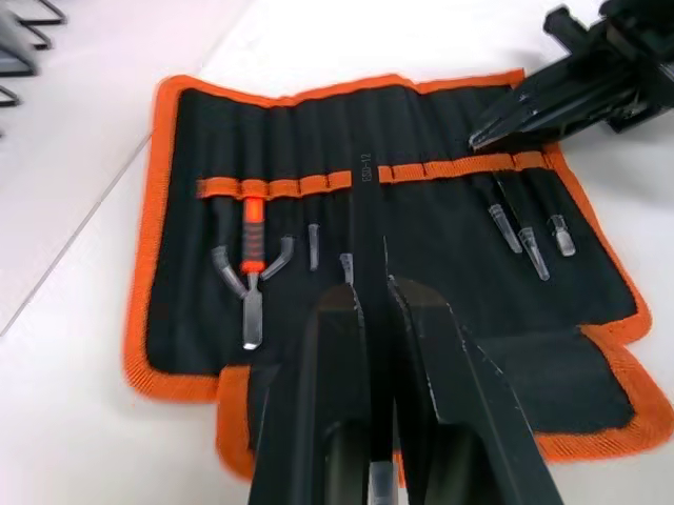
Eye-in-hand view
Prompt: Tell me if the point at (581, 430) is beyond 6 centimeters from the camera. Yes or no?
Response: yes

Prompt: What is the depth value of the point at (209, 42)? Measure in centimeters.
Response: The estimated depth of the point at (209, 42) from the camera is 30.0 centimeters.

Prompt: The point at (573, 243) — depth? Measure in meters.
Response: The point at (573, 243) appears at a camera distance of 0.193 meters.

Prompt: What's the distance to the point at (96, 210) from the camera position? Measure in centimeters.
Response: From the lens, the point at (96, 210) is about 22.1 centimeters away.

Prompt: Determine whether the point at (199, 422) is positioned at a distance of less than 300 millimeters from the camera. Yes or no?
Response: yes

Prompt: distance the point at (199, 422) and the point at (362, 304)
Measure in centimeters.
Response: The real-world distance between the point at (199, 422) and the point at (362, 304) is approximately 10.5 centimeters.

